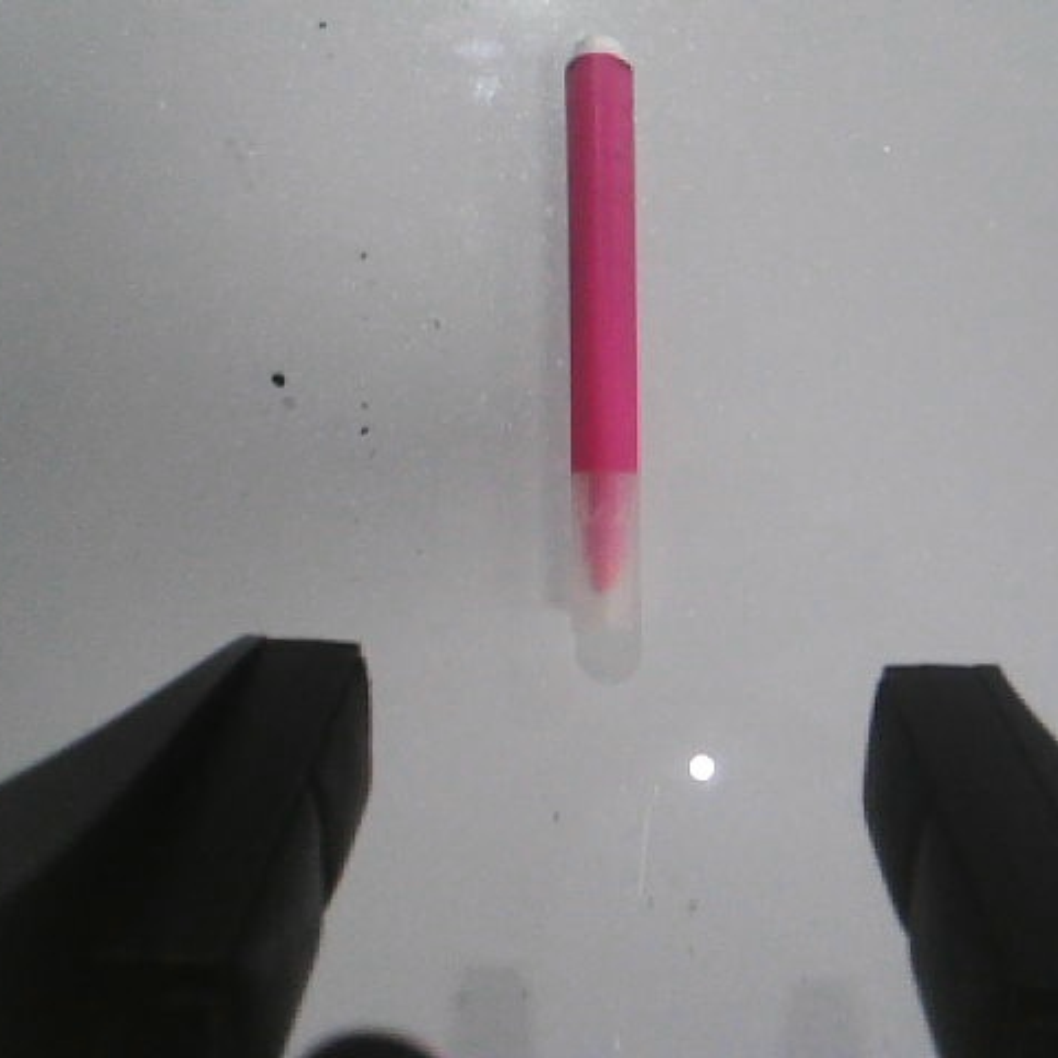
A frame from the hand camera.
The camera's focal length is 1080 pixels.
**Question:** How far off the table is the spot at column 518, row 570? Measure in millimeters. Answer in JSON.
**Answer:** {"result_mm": 0}

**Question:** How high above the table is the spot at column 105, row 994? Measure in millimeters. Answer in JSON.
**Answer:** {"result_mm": 180}

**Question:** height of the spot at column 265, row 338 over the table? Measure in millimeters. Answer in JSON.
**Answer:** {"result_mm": 0}

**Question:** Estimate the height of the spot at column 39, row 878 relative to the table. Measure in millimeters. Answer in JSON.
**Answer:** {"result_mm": 181}

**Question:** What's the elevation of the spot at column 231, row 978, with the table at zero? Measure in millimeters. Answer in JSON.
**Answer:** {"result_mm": 179}

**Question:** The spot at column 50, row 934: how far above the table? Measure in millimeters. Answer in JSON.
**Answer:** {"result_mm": 182}

